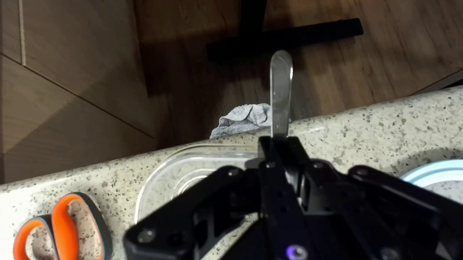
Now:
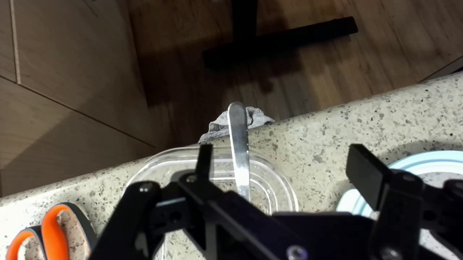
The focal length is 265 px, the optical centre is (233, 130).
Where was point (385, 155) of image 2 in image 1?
[406, 161]
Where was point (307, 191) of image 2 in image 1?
hidden
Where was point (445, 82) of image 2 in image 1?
out of view
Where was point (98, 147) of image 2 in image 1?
[100, 135]
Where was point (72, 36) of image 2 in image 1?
[77, 19]
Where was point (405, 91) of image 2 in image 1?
[428, 97]
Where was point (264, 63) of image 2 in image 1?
[267, 60]
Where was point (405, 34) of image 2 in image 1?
[409, 40]
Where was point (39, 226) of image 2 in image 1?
[49, 216]
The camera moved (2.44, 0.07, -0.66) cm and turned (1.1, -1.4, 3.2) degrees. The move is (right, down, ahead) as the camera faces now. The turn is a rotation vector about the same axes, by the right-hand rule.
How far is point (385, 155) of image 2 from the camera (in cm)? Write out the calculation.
Same point in image 1: (406, 161)
Lens distortion: small
Corrected for the turn = (406, 161) rotated by (-1.1, 1.4, -3.2) degrees = (417, 157)
Shift in x = 417 − 385 = 32 px
Pixels from centre = 417 − 233 = 184 px
Depth = (focal length × move right − pixels from centre × move ahead) ÷ shift = (265 × 2.44 − 184 × (-0.66)) ÷ 32 = (646.6 − (-121.44)) ÷ 32 = 768.04 ÷ 32 = 24.0 cm
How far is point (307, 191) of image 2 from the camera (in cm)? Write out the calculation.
Same point in image 1: hidden, so can't triangulate
Depth ≈ 24.1 cm
